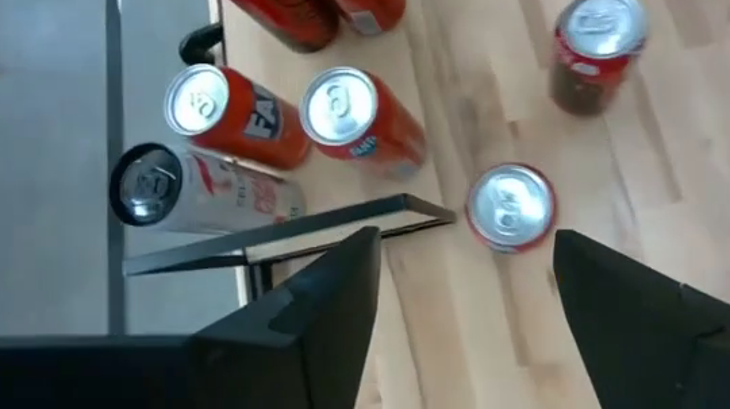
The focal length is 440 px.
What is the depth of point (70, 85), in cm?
170.2
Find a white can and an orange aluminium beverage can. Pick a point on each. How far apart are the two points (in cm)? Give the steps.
White can: pixel (179, 191), depth ≈ 26.5 cm
Orange aluminium beverage can: pixel (227, 114), depth ≈ 30.9 cm
Offset in the image plane ≈ 5.3 cm
Depth offset = 30.9 - 26.5 = 4.4 cm
Total distance = √(offset in the image plane² + depth offset²) = √(5.3² + 4.4²) = 6.9 cm
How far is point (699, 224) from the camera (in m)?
0.376
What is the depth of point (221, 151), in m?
0.334
